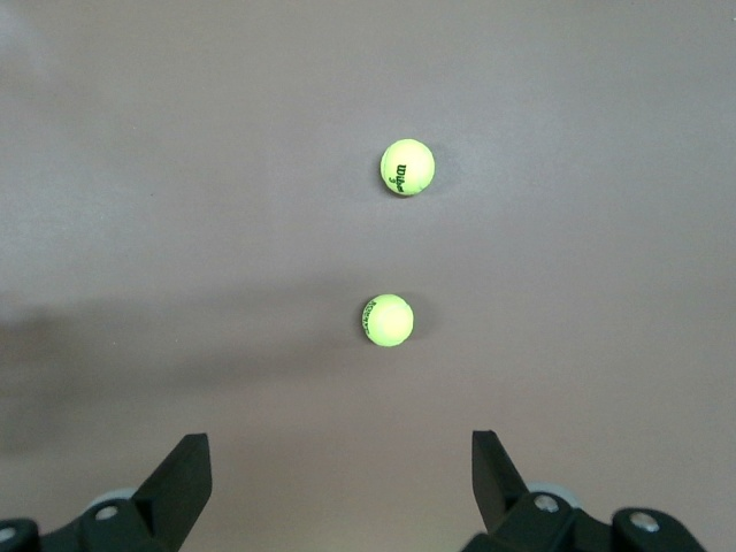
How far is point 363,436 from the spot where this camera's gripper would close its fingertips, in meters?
0.508

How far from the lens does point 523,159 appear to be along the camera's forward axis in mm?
591

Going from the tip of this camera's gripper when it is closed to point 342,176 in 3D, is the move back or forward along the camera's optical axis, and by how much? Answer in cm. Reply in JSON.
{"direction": "forward", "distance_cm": 43.0}

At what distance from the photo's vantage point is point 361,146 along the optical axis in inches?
23.18

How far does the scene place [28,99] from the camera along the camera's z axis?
0.580 metres

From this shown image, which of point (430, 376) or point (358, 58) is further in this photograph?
point (430, 376)

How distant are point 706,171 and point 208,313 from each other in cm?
70.4

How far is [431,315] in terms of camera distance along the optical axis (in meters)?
0.620

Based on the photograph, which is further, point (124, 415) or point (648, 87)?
point (124, 415)

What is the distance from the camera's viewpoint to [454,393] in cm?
63.4

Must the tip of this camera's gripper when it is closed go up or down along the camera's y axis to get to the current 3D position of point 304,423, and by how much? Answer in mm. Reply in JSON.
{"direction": "down", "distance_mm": 150}

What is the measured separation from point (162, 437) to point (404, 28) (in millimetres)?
656

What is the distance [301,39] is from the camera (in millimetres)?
571

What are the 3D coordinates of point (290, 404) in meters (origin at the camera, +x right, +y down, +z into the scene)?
(-0.115, 0.181, 0.636)

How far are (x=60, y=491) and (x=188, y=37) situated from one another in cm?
67.0

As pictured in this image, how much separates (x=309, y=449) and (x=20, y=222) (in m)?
0.508

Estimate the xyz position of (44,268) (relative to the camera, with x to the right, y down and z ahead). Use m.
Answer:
(-0.450, -0.013, 0.608)

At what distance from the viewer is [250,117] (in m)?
0.584

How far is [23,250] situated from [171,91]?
30.0cm

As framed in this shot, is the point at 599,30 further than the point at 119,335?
No

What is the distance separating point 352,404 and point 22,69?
62.5 centimetres

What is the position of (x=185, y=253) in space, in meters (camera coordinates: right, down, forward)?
(-0.253, -0.033, 0.607)

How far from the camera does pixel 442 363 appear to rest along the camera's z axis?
629mm

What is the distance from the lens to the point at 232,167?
0.592 metres

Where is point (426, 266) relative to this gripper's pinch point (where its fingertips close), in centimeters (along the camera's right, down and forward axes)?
(8.7, -7.6, 44.7)
